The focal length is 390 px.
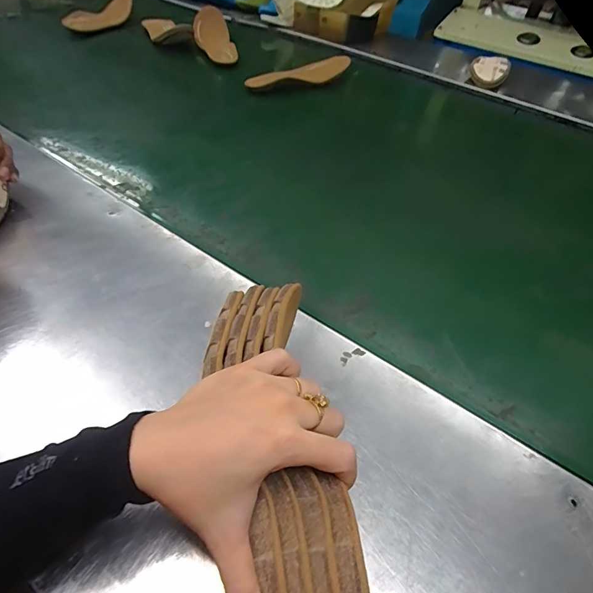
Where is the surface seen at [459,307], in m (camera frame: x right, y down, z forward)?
(0.199, 0.014, 0.466)

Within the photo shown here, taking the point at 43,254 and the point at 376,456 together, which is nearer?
the point at 376,456

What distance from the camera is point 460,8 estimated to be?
1639 mm

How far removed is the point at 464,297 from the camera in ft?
1.566

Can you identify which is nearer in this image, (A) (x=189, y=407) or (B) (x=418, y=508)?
(A) (x=189, y=407)

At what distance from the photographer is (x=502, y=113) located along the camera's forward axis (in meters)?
0.859

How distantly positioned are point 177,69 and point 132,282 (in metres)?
0.839

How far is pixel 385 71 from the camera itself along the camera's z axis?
0.938m

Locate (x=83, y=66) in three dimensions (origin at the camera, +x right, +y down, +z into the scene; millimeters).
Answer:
(-527, -569, 962)

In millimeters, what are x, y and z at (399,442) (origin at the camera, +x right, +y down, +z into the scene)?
(88, 124, 327)

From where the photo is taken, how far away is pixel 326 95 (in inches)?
34.09

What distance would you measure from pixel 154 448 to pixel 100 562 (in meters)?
0.123

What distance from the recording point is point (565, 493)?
0.307m

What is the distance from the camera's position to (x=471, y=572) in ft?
0.872

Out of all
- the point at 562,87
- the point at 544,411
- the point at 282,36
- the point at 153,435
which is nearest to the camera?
the point at 153,435

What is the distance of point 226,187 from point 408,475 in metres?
0.473

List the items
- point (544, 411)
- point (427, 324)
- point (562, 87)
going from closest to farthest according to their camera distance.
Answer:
point (544, 411), point (427, 324), point (562, 87)

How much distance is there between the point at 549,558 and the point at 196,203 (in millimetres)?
547

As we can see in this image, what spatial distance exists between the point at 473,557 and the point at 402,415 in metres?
0.111

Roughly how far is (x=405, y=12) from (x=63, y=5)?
4.382ft

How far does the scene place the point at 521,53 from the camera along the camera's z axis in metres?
1.534

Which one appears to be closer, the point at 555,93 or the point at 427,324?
the point at 427,324

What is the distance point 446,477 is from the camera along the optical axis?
309 mm
